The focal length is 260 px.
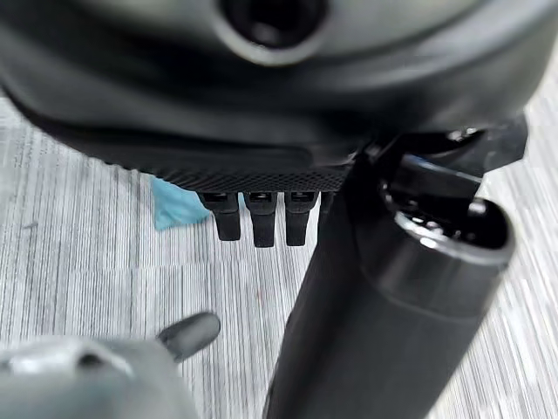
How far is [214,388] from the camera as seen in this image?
0.570 m

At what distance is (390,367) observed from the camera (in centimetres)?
6.7

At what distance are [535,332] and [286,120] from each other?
0.945 meters

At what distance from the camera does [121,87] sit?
4.8cm

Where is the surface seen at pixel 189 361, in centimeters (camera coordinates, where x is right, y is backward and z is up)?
(-22.0, -57.0, -30.6)

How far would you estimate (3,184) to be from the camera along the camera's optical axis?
1.794ft

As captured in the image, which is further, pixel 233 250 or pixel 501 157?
pixel 233 250

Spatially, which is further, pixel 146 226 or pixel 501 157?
pixel 146 226

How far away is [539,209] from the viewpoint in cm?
77.0

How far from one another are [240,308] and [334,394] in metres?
0.579

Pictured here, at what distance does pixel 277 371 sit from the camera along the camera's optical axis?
98mm

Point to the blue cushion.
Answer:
[174, 204]

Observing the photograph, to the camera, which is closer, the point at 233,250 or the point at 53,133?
the point at 53,133

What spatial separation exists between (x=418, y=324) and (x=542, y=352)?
36.52 inches

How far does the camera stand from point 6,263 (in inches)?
20.62

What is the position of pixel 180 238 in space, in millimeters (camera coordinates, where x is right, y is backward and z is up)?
(-258, -616, -45)

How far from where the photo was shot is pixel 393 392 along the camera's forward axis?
2.78 inches
